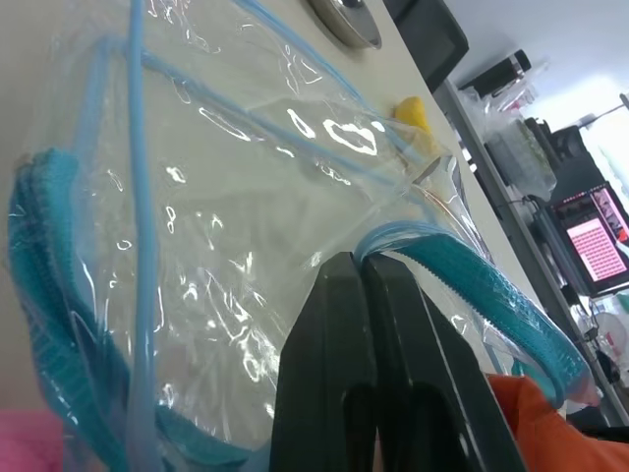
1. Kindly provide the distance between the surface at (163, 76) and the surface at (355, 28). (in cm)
35.1 cm.
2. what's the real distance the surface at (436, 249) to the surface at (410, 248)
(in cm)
0.7 cm.
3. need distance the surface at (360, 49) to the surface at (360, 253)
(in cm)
46.8 cm.
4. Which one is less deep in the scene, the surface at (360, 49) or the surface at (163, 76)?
The surface at (163, 76).
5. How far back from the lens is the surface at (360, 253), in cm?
8.9 cm.
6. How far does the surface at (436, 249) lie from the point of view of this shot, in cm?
9.4 cm.
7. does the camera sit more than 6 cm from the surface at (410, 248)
Yep.
